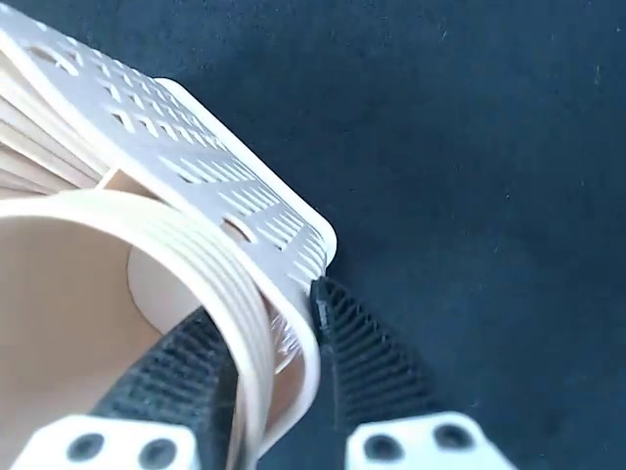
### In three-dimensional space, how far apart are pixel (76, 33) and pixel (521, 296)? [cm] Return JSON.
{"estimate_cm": 31.1}

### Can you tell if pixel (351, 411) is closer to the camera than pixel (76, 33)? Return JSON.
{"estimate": true}

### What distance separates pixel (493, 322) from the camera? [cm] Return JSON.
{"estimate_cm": 28.7}

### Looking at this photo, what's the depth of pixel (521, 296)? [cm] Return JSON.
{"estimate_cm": 28.6}

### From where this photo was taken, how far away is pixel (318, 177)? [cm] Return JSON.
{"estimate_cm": 27.1}

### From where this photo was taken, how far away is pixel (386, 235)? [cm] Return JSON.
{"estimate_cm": 27.7}

